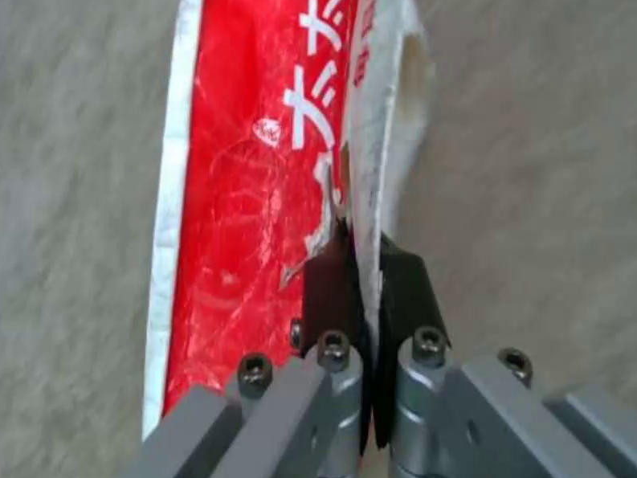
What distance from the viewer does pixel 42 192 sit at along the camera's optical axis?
7.26 inches

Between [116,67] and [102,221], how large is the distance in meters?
0.055

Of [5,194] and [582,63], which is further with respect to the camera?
[5,194]

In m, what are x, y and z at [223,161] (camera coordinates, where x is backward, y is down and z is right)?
(-0.156, -0.023, -0.037)

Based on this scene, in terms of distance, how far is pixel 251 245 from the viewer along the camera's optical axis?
5.98 inches

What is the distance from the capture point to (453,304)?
14.8 centimetres

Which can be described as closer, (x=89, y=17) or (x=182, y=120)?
(x=182, y=120)

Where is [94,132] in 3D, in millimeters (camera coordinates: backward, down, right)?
(-183, -37, -105)

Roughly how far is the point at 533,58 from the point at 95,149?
0.626 feet

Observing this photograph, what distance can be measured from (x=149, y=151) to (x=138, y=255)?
0.116 ft

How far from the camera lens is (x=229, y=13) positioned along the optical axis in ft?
0.532

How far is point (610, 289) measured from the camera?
14.0 cm

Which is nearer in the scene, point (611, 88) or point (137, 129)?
point (611, 88)

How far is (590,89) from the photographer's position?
0.487ft

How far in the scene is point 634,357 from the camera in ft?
0.448

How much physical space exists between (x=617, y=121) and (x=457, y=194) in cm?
6.1

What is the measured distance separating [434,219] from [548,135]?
49mm

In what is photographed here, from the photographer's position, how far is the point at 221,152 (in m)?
0.156

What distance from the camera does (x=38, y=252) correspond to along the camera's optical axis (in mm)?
181

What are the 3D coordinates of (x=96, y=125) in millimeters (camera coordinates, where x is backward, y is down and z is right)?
(-183, -40, -104)
